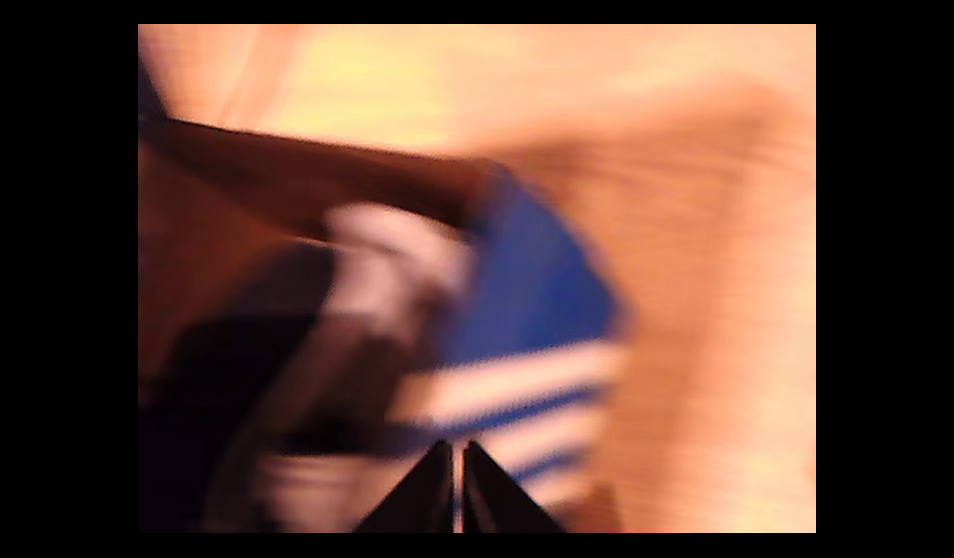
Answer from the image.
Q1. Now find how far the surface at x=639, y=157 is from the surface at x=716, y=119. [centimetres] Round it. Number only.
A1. 3

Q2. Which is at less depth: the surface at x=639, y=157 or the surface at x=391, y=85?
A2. surface at x=639, y=157

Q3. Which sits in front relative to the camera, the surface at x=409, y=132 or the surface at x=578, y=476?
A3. surface at x=578, y=476

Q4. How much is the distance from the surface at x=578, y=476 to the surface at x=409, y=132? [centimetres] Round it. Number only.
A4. 21

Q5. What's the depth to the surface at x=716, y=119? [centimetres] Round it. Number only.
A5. 32

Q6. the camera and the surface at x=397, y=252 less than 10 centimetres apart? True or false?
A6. false

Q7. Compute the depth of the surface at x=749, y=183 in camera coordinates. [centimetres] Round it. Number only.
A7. 30

